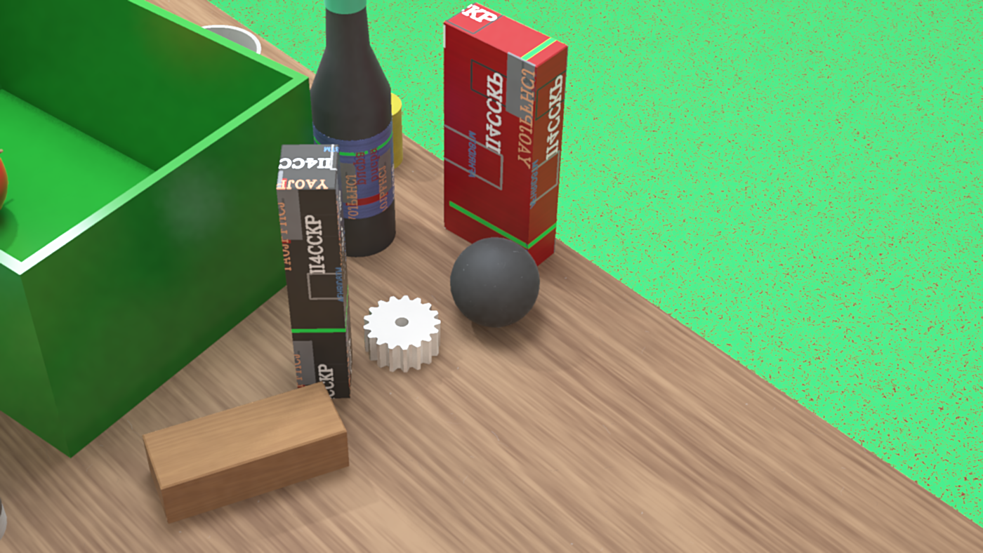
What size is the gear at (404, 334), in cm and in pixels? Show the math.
True span ≈ 5.4 cm
Endpoints: (364, 334), (439, 334)
Apparent span = 439 - 364 = 75 px
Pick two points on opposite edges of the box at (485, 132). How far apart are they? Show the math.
True span ≈ 9.4 cm
Endpoints: (443, 130), (562, 138)
Apparent span = sqrt((562 - 443)^2 + (138 - 130)^2) = 119 px
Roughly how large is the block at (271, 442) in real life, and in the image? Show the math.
True span ≈ 12.7 cm
Endpoints: (153, 480), (341, 420)
Apparent span = sqrt((341 - 153)^2 + (480 - 420)^2) = 197 px
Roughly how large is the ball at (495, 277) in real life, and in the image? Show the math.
True span ≈ 6.5 cm
Endpoints: (495, 238), (495, 327)
Apparent span = 327 - 238 = 89 px
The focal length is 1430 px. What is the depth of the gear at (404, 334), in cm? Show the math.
Depth = focal length * true span / apparent span = 1430 * 5.4 / 75 = 103.0 cm
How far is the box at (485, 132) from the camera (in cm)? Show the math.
Depth = focal length * true span / apparent span = 1430 * 9.4 / 119 = 113.0 cm
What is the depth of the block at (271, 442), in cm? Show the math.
Depth = focal length * true span / apparent span = 1430 * 12.7 / 197 = 92.2 cm
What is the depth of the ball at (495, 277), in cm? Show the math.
Depth = focal length * true span / apparent span = 1430 * 6.5 / 89 = 104.4 cm
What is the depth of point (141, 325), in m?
0.976
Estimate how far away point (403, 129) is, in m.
2.553
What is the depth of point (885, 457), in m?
2.013
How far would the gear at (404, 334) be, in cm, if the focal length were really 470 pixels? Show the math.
Depth = focal length * true span / apparent span = 470 * 5.4 / 75 = 33.8 cm
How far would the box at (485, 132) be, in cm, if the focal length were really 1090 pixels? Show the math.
Depth = focal length * true span / apparent span = 1090 * 9.4 / 119 = 86.1 cm
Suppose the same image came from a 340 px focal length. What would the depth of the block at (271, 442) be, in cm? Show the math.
Depth = focal length * true span / apparent span = 340 * 12.7 / 197 = 21.9 cm
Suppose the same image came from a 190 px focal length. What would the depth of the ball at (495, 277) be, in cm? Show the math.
Depth = focal length * true span / apparent span = 190 * 6.5 / 89 = 13.9 cm
